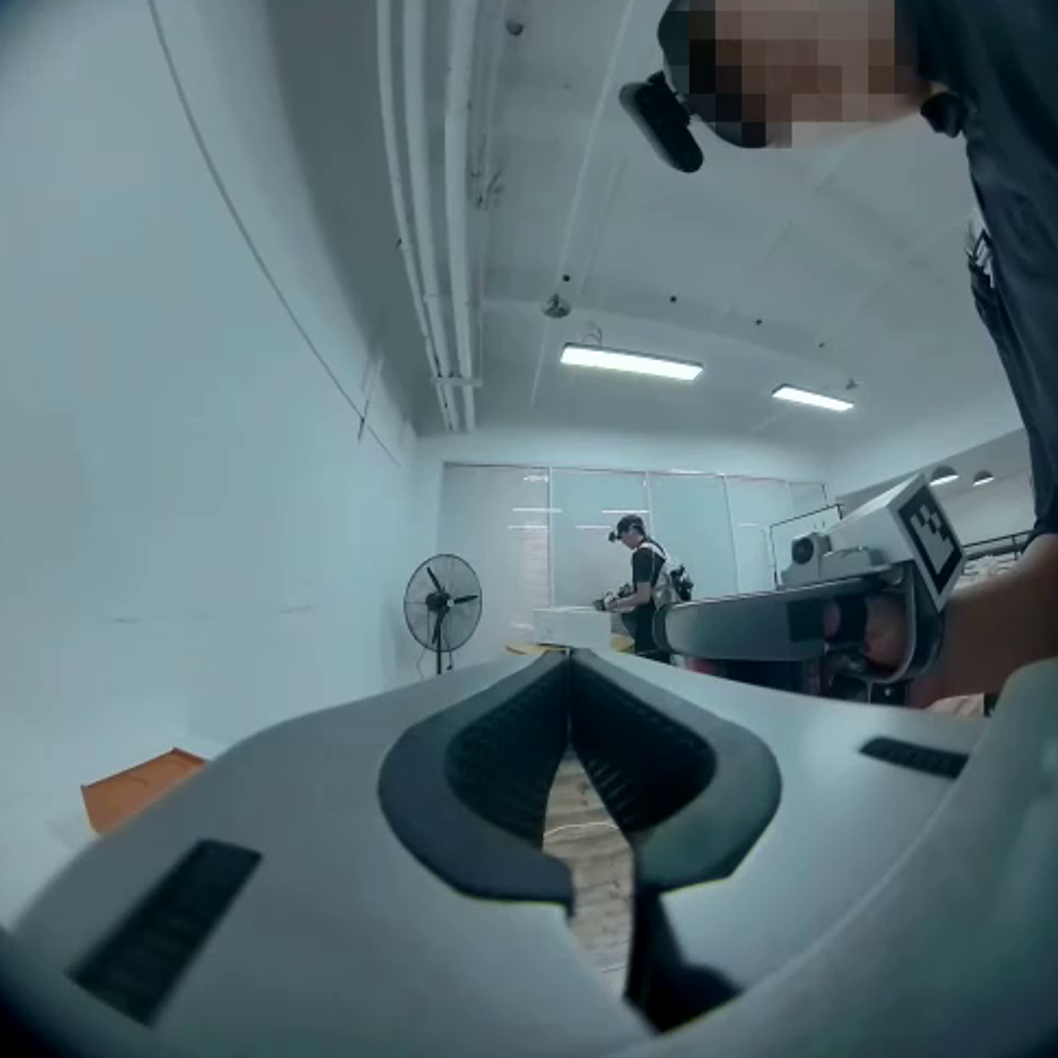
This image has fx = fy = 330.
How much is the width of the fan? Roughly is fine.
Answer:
0.7 metres
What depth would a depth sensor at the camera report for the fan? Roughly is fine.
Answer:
2.5 metres
